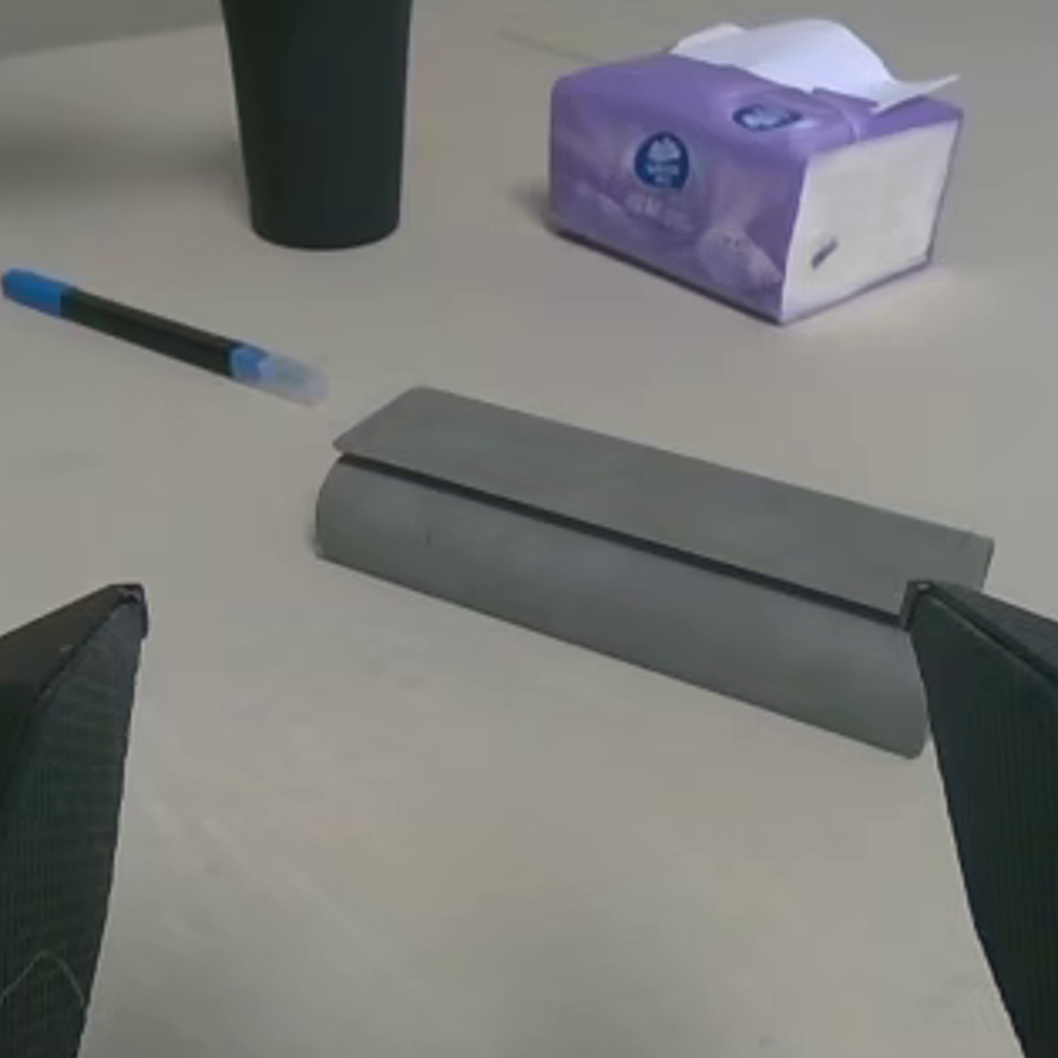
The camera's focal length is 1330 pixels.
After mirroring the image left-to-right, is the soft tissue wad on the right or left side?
Left.
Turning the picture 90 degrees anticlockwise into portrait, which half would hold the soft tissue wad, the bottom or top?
Top.
